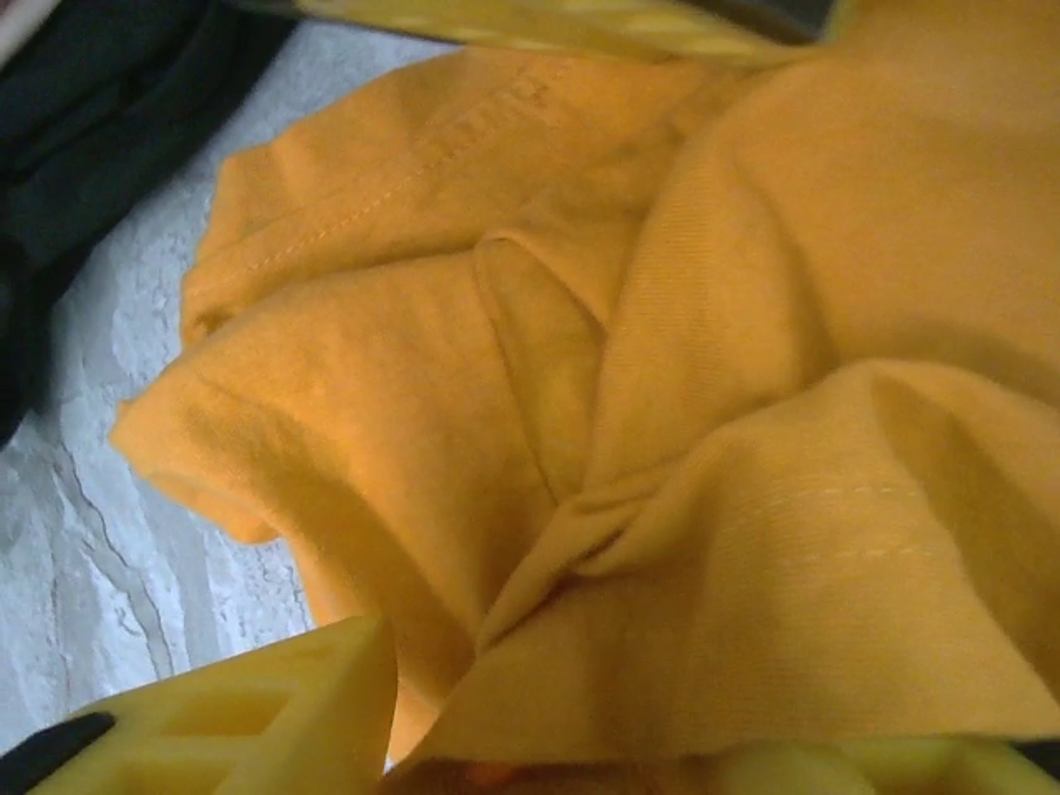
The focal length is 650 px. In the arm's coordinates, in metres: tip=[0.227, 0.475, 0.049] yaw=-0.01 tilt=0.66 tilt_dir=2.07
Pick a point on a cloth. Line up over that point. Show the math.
Cloth: at (635, 380)
Spot straight below the gripper: (539, 643)
Gap right in the picture ≈ 0.016 m
Gap up in the picture ≈ 0.037 m
Picture right, in the arm's axes = (cos(yaw), sin(yaw)) = (cos(-0.01), sin(-0.01)) = (1.000, -0.010)
Picture up, in the arm's axes = (-sin(yaw), cos(yaw)) = (0.010, 1.000)
Move = gap right × picture right + gap up × picture up = 0.016 × (1.000, -0.010) + 0.037 × (0.010, 1.000) = (0.016, 0.037) m
New position = tip + move = (0.227, 0.475) + (0.016, 0.037) = (0.243, 0.512) m
Distance to move = √(0.016² + 0.037²) = 0.040 m
Lined up before the move (within 0.02 m)? 0.040 ≥ 0.02, so no
